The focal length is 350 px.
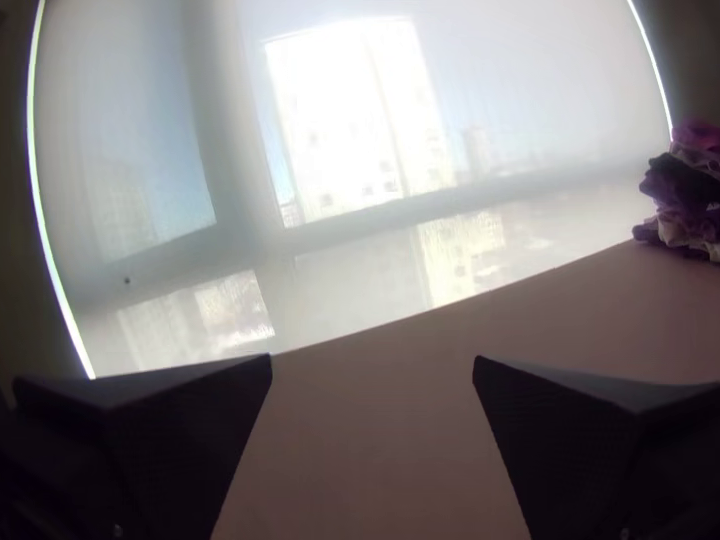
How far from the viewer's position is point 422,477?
23.7cm

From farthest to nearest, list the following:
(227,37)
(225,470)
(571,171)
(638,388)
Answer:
(571,171) → (227,37) → (225,470) → (638,388)

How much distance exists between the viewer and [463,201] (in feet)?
2.30

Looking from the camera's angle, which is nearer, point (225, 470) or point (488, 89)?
point (225, 470)

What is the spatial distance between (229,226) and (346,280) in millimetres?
263

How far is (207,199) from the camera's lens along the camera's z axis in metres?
0.64

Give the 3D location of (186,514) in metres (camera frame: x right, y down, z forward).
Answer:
(-0.040, 0.054, 0.056)

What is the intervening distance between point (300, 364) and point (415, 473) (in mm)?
284

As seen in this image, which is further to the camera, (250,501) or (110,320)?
(110,320)

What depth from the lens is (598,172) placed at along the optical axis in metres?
0.73

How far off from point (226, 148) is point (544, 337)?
0.65 meters

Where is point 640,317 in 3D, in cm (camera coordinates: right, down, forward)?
(36.5, 6.0, 33.8)

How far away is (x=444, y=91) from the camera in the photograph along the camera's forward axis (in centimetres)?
65.5

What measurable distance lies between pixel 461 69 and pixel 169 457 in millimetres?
809

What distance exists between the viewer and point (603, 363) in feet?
0.96

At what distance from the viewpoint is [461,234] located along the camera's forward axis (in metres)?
0.71

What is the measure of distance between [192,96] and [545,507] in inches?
31.18

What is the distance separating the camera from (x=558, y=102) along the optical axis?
68.8cm

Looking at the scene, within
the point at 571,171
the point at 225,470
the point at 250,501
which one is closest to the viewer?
the point at 225,470

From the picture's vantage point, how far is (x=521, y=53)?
0.66m

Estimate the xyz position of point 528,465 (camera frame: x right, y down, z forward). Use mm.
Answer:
(42, 50, 70)

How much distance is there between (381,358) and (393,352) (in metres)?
0.02

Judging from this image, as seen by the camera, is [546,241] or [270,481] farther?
[546,241]
